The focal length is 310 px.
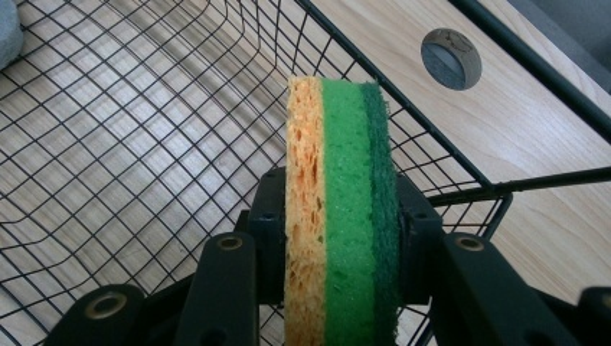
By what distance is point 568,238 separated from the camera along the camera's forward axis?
0.690 ft

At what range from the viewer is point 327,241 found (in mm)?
71

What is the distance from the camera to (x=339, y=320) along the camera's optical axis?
0.222 feet

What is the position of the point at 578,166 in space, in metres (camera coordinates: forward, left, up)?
(0.227, -0.200, 0.004)

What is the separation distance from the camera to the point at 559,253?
0.206 meters

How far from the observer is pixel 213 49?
181 mm

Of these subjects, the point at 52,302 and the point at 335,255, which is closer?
the point at 335,255

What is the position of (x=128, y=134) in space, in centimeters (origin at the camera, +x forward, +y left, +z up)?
(15.9, 9.0, 1.9)

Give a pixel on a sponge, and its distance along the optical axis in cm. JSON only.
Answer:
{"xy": [339, 209], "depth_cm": 7.3}

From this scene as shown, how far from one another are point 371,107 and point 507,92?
0.201 metres

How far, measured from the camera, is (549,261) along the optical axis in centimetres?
20.3

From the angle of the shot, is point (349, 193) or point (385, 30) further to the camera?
point (385, 30)

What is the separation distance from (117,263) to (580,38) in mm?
1579

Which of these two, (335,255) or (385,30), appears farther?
(385,30)

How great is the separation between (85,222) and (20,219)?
0.025 m

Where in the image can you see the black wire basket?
(144, 144)

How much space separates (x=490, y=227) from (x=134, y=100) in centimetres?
17.4

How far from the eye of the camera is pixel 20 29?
14.8 cm

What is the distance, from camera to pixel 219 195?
0.536 ft
